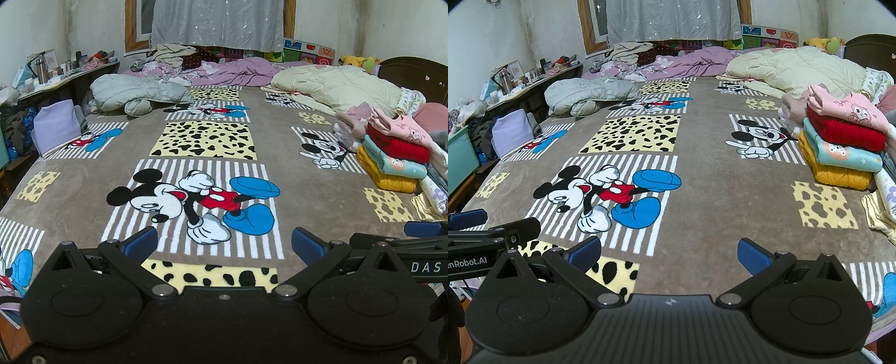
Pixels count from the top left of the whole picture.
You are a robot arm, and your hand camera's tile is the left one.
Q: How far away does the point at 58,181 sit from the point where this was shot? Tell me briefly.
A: 43.6 centimetres, roughly.
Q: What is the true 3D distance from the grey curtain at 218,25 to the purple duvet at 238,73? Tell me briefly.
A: Looks like 53.7 centimetres.
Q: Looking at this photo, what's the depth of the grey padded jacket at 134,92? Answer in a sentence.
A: The camera is 78.3 centimetres from the grey padded jacket at 134,92.
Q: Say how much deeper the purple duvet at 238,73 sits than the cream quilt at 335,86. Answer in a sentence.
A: The purple duvet at 238,73 sits 39.4 centimetres further back.
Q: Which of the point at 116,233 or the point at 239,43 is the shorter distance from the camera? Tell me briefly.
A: Looks like the point at 116,233.
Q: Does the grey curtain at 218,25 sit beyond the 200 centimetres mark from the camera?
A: no
